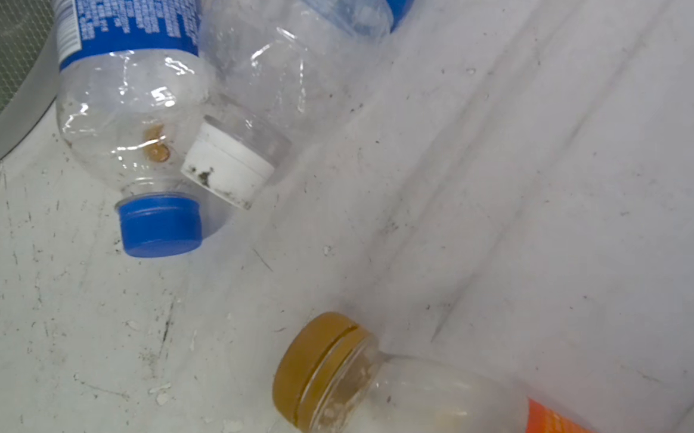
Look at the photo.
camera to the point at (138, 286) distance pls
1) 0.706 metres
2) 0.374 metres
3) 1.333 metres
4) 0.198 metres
4

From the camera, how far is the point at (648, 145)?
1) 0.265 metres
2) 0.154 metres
2

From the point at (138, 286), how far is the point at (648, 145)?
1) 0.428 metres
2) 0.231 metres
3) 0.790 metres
2

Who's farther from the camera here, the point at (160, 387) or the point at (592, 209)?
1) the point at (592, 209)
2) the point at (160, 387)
2

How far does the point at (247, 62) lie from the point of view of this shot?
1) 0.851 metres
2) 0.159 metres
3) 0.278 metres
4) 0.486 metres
2

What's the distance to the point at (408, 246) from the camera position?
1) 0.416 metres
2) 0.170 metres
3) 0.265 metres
2

